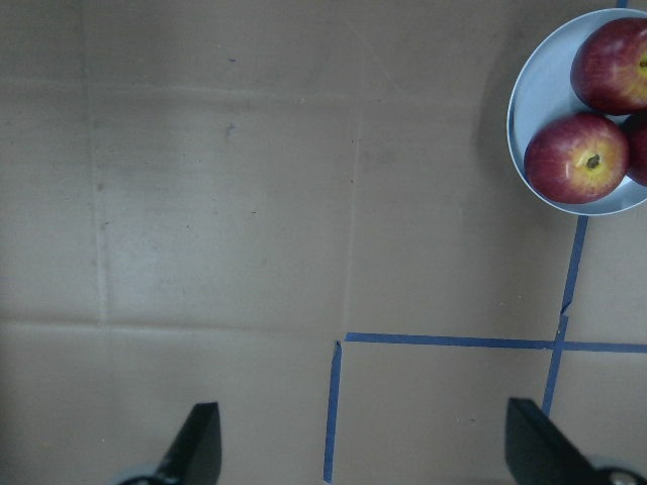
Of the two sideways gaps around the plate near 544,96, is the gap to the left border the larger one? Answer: yes
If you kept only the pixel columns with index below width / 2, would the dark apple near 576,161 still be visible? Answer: no
